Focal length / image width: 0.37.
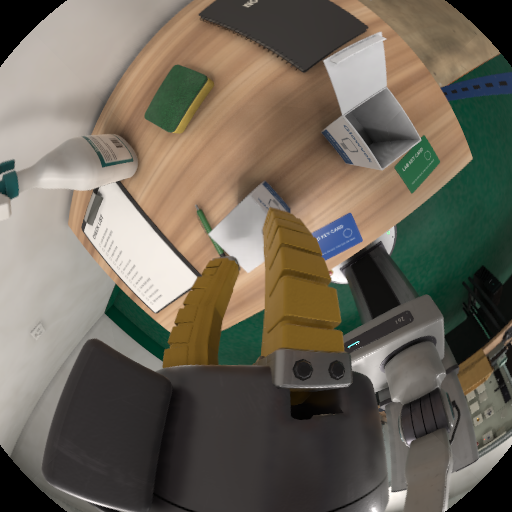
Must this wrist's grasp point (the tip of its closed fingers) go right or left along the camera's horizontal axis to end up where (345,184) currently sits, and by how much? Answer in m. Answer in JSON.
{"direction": "right", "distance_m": 0.120}

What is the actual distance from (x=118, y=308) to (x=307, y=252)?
2928mm

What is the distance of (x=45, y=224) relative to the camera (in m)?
0.280

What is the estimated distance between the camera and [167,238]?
0.327 m

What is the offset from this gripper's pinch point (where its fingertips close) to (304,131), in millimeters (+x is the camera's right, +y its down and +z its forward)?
(59, -167, 69)

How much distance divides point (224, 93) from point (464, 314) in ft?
9.892

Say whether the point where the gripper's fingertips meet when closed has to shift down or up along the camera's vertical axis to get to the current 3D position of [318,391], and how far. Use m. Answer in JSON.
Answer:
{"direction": "down", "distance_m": 0.033}

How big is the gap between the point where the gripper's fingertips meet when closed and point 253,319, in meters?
1.651

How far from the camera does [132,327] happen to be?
217.4cm

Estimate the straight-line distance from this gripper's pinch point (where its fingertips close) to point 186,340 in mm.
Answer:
79

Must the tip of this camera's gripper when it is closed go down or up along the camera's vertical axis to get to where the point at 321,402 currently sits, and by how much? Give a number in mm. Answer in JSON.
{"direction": "down", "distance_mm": 35}

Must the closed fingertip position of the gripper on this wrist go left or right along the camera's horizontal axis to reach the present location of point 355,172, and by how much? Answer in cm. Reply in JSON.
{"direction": "right", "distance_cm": 13.3}

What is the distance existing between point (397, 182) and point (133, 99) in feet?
1.477

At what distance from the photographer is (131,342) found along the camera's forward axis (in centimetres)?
204.4

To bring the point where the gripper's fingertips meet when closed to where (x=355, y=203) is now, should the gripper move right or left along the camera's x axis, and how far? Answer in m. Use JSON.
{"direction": "right", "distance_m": 0.139}

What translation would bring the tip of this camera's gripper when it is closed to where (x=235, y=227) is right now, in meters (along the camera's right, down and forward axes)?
(-0.024, -0.029, 0.031)

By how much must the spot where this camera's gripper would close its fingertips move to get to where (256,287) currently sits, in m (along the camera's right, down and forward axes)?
(-0.004, 0.054, 0.206)

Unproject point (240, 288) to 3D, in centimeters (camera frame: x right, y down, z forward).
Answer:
(-2.9, 6.1, 35.5)

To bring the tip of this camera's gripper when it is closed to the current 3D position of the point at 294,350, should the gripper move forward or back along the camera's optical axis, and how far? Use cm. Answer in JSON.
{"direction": "back", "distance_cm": 10.4}

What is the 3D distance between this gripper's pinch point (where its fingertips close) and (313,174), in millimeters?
167
